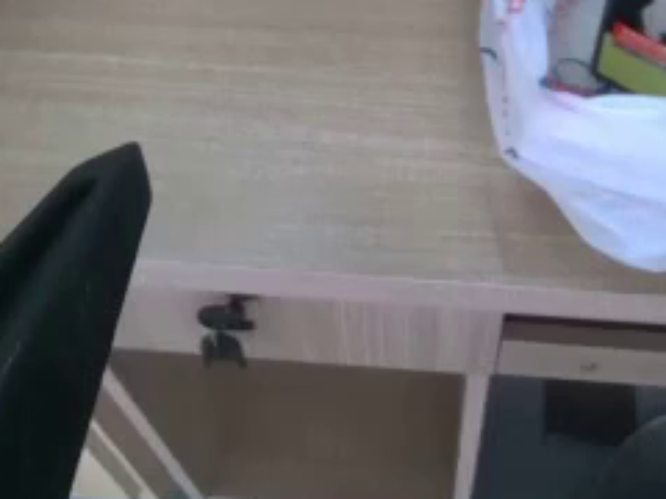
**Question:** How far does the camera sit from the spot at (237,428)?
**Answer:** 102.8 centimeters

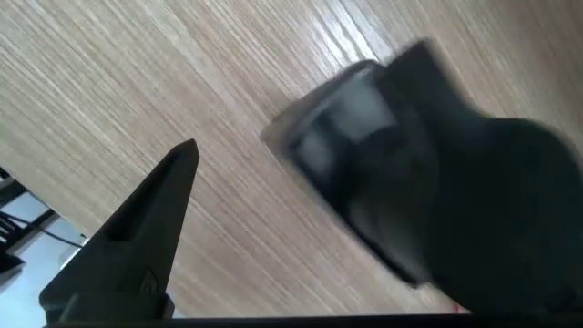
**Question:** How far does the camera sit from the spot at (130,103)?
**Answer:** 16.4 centimeters

